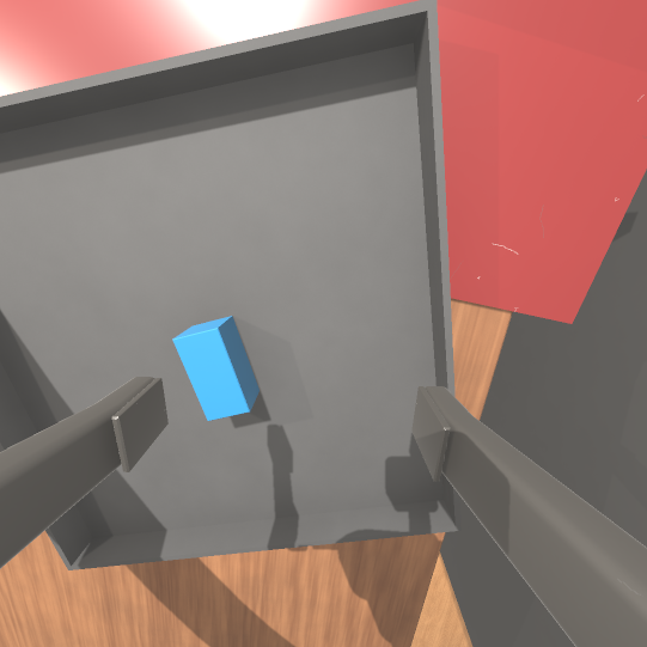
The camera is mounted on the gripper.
Quick one: depth of the block seen at column 218, row 367?
(A) 351 millimetres
(B) 180 millimetres
(C) 47 millimetres
(D) 92 millimetres
Answer: B
In this image, which is closer: pixel column 159, row 217 or pixel column 111, row 376?
(A) pixel column 159, row 217
(B) pixel column 111, row 376
Answer: A
Find the depth of pixel column 492, row 17.
(A) 154 millimetres
(B) 383 millimetres
(C) 243 millimetres
Answer: A
